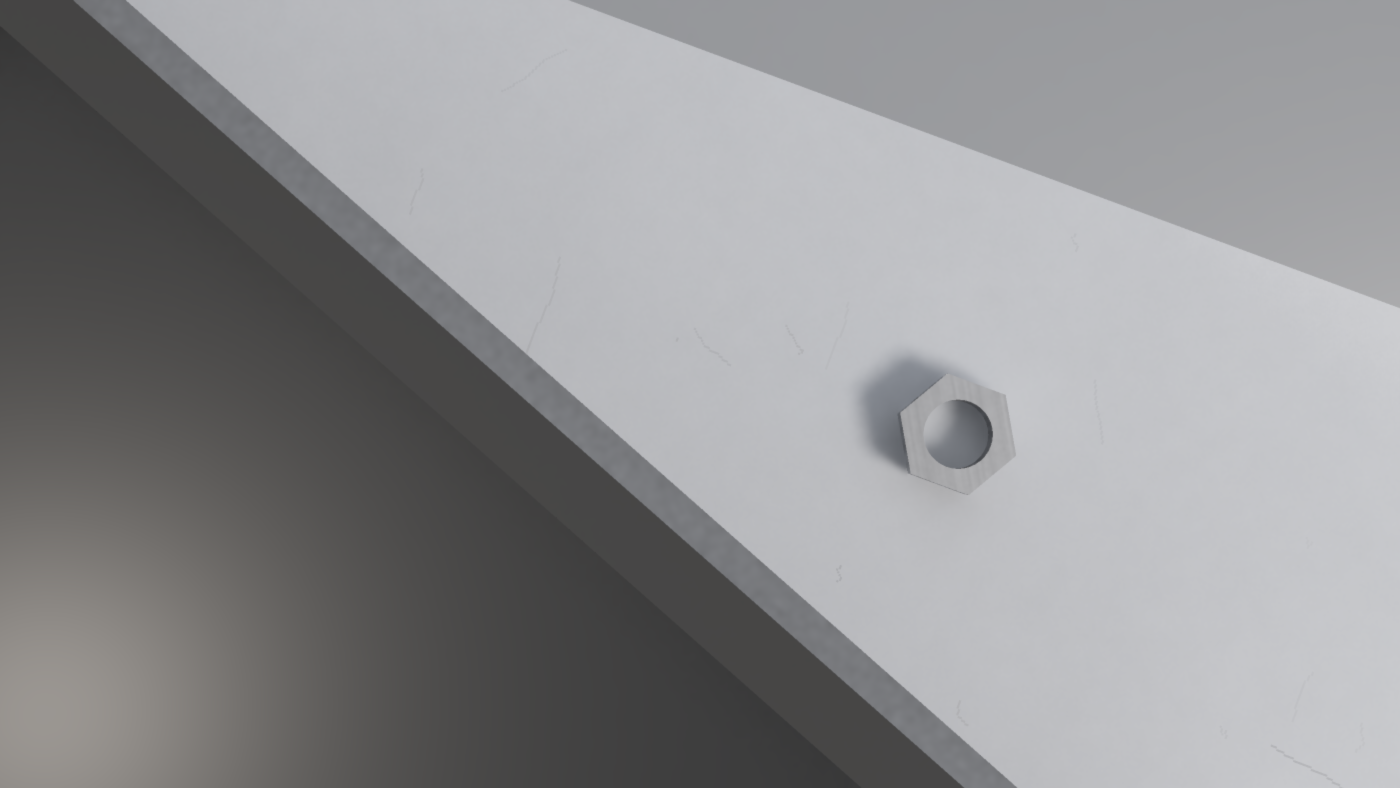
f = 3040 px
Give the depth of the nut at <993, 418> relative to the camera. In millimeters, please. Number only.

455

Estimate the distance from the camera to the point at <430, 284>. In millimeters, please. Number only.

391

Looking at this photo, what's the depth of the point at <694, 504>, in millimeters? Number only.

453

depth from camera for the point at <117, 170>
In millimeters, please. Number only.

463

Need to know how much deeper the point at <1310, 310> is than the point at <481, 426>. In millimeters, please. Number only.

169

Estimate how far from the lens the point at <446, 430> is. In millimeters, please. Number only.

462

